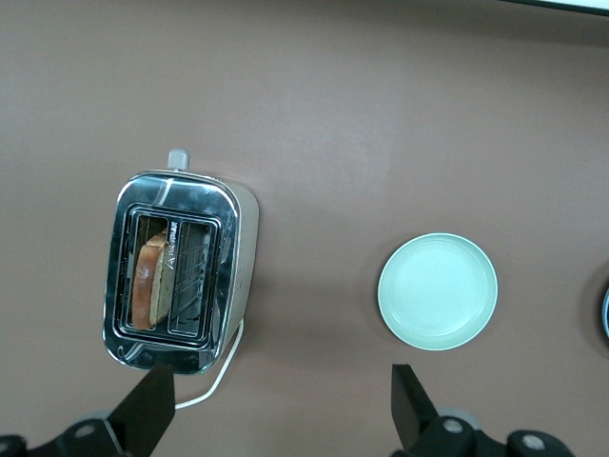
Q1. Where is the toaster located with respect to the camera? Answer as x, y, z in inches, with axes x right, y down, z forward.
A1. -4.9, -0.7, 17.2

